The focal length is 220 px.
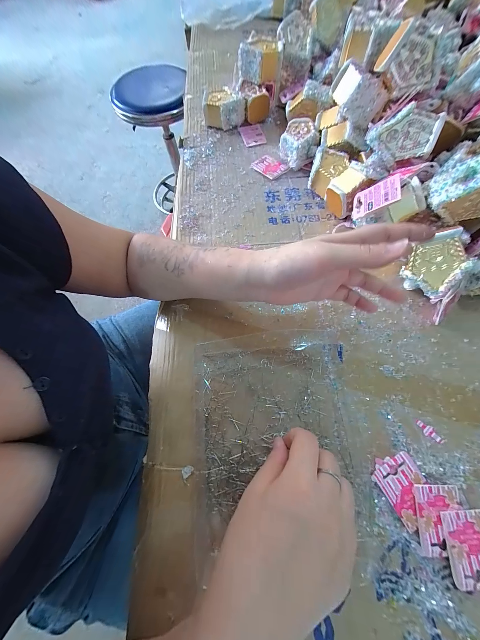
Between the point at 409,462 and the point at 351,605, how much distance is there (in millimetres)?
141

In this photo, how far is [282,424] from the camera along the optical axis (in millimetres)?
256

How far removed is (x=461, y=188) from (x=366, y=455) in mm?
335

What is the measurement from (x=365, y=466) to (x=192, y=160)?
0.583 m

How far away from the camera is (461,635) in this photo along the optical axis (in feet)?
0.631

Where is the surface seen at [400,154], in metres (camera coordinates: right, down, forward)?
(0.236, -0.242, 0.319)

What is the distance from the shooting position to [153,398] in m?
0.288

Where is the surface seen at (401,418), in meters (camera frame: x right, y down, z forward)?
(0.191, 0.117, 0.257)

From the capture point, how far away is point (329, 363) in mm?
281

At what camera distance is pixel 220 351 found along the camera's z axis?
11.41 inches

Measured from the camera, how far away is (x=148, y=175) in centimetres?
144.3

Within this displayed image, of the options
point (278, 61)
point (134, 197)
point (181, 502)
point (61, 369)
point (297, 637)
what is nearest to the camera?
point (297, 637)

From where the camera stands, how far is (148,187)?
55.82 inches

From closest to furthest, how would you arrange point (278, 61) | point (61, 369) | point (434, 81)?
point (61, 369) < point (434, 81) < point (278, 61)

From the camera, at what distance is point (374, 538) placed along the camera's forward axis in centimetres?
21.8

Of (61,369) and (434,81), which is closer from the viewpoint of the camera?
(61,369)

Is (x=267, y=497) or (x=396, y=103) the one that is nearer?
(x=267, y=497)

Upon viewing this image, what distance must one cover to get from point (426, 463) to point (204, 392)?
26.0 centimetres

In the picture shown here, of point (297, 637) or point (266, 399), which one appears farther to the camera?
point (266, 399)

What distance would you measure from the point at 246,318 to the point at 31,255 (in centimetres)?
23.2

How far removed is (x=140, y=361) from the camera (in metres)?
0.424

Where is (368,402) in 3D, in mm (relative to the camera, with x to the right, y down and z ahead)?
(157, 101, 265)

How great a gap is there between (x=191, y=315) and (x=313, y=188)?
32.6 cm
